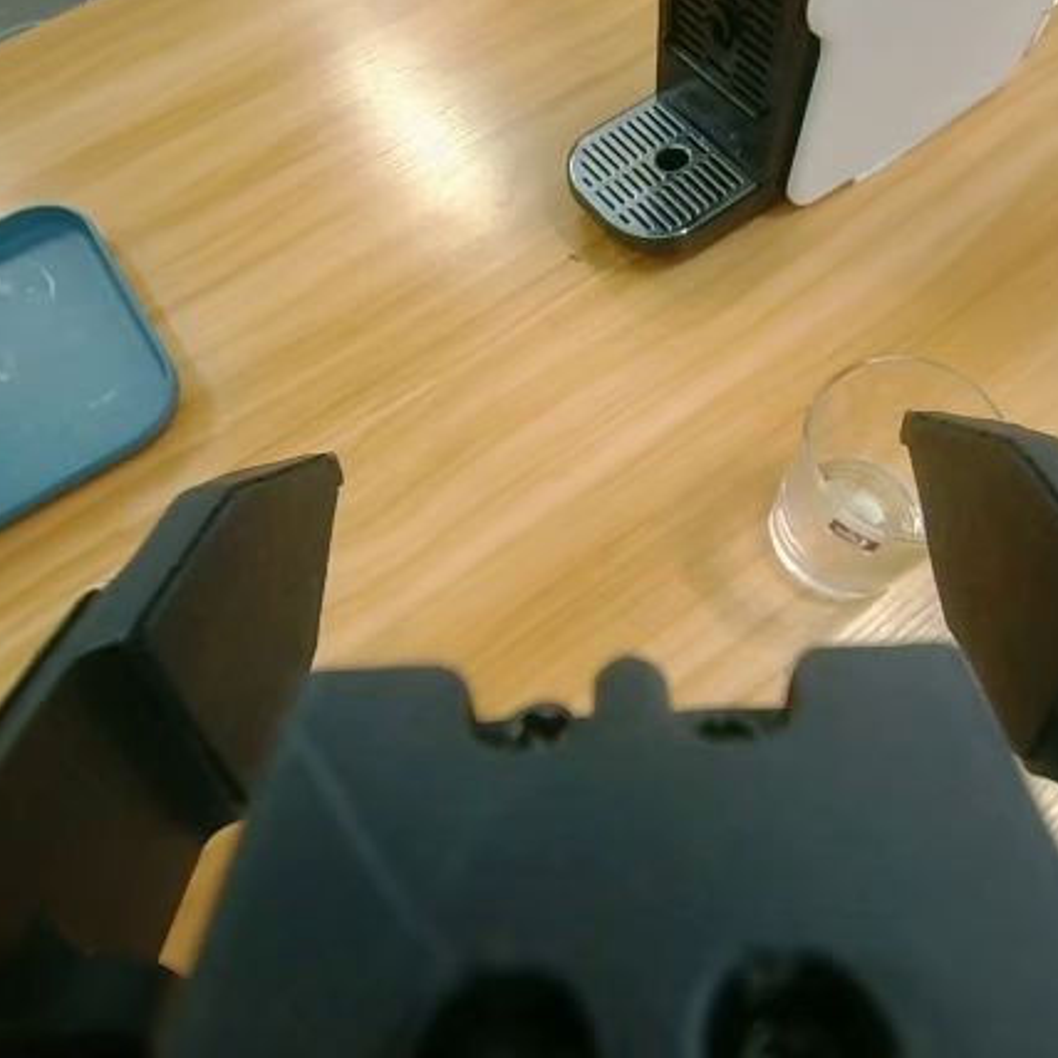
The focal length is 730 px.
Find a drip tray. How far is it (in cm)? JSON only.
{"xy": [652, 177], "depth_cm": 37.7}
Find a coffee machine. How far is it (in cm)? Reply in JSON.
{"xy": [846, 6], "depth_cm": 28.8}
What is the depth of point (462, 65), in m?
0.444
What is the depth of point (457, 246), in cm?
39.3
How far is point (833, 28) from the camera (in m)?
0.296
